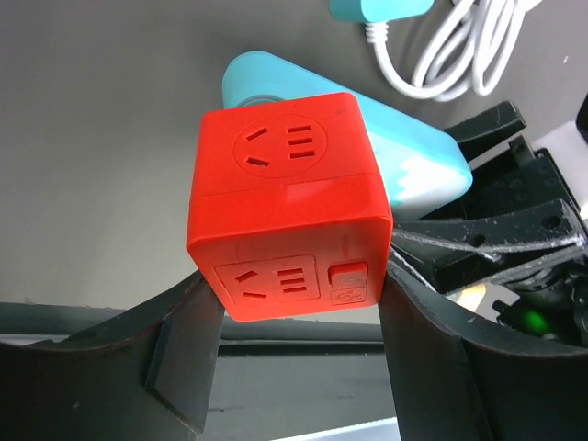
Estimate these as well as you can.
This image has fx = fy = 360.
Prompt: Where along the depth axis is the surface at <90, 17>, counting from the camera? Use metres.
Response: 0.157 metres

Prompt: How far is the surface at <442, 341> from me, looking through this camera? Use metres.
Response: 0.077 metres

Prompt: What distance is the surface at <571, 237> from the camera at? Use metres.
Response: 0.156 metres

